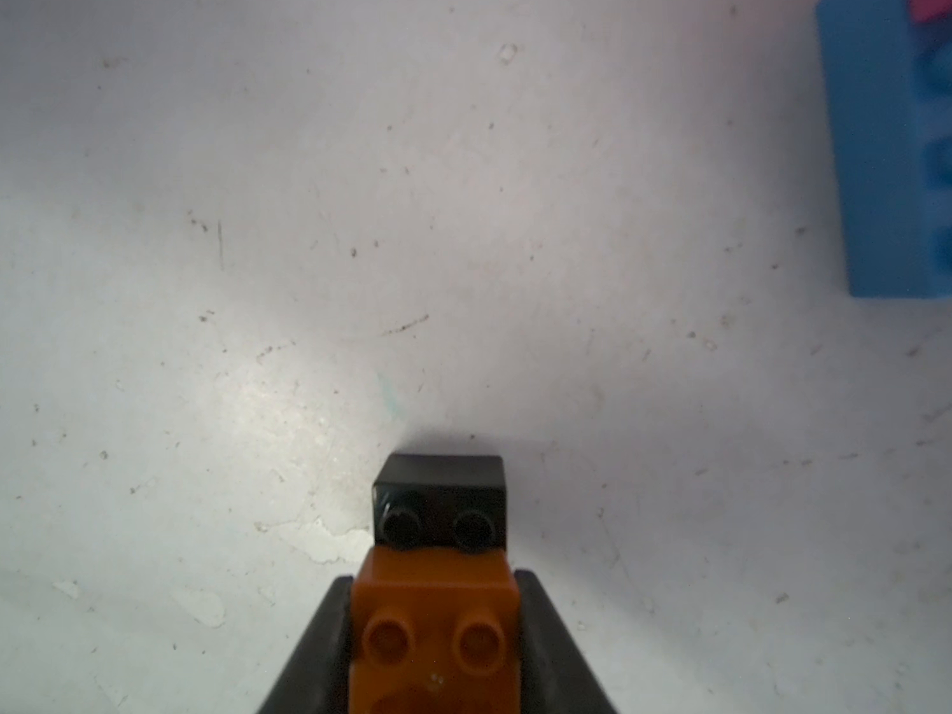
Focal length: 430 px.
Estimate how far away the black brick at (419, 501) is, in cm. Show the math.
Actual size ≈ 3.0 cm
Edges: (372, 500), (506, 504)
Size in the image = √((506 − 372)² + (504 − 500)²) = 134 px
Depth = focal length × actual size / size in the image = 430 × 3.0 / 134 = 9.6 cm
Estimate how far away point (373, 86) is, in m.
0.110
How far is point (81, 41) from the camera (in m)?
0.117
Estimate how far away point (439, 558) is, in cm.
9.1
